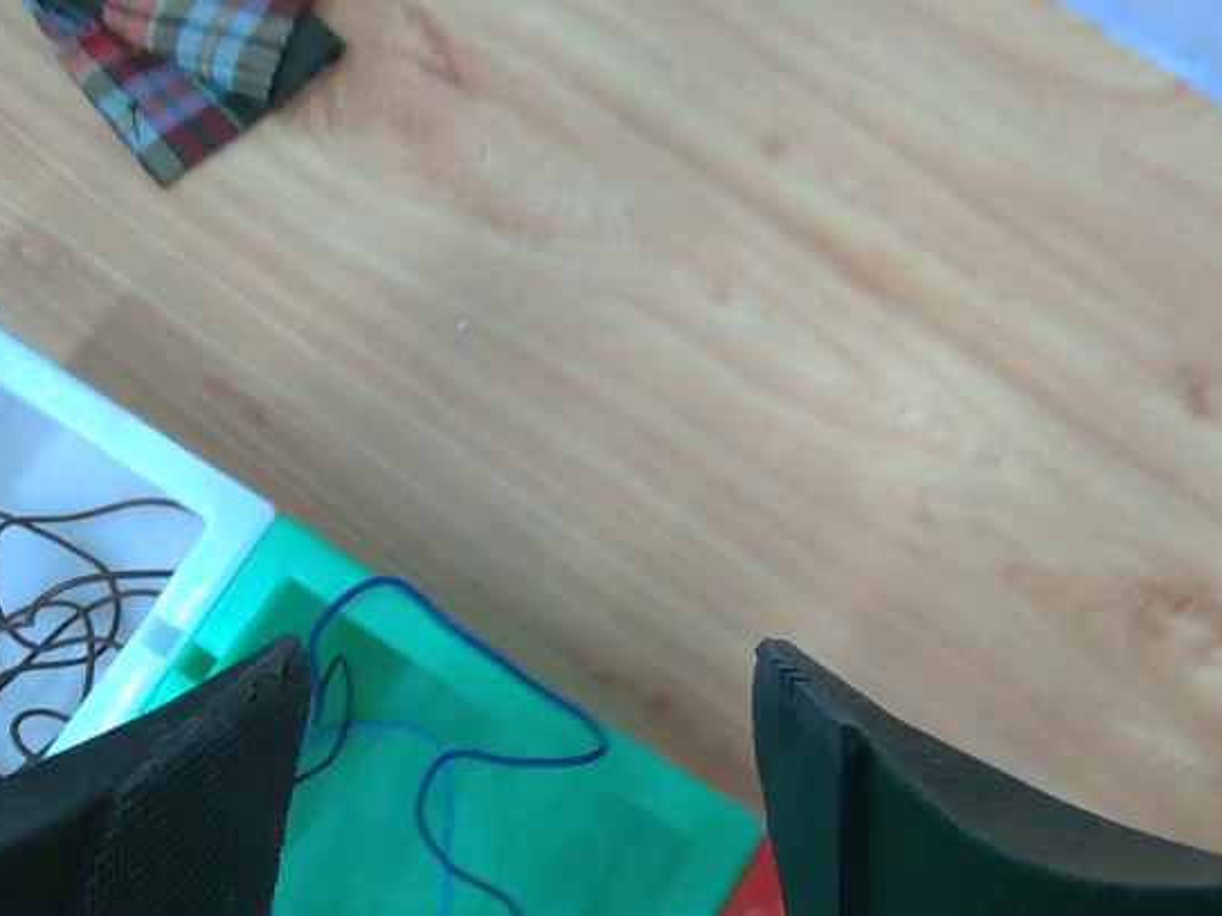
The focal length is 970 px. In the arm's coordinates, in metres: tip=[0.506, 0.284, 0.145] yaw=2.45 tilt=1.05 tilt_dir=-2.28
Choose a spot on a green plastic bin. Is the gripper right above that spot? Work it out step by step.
Green plastic bin: at (604, 842)
Spot straight below the gripper: (535, 673)
Offset right in the picture ≈ 0.019 m
Offset up in the picture ≈ -0.044 m
Picture right, in the arm's axes = (cos(yaw), sin(yaw)) = (cos(2.45), sin(2.45)) = (-0.770, 0.638)
Picture up, in the arm's axes = (-sin(yaw), cos(yaw)) = (-0.638, -0.770)
Move = offset right × picture right + offset up × picture up = 0.019 × (-0.770, 0.638) + (-0.044) × (-0.638, -0.770) = (0.013, 0.046) m
New position = tip + move = (0.506, 0.284) + (0.013, 0.046) = (0.519, 0.330) m
Length of the move = √(0.013² + 0.046²) = 0.048 m
Lined up (within 0.02 m)? 0.048 ≥ 0.02, so no
